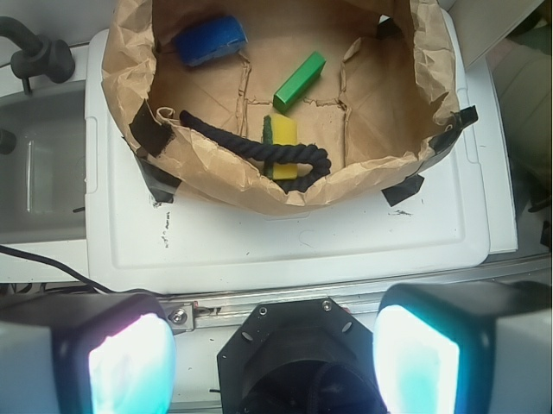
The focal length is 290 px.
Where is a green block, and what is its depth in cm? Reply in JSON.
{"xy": [301, 81], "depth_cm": 26.5}
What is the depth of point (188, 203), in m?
0.29
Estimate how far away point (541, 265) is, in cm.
28.6
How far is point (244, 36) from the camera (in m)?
0.26
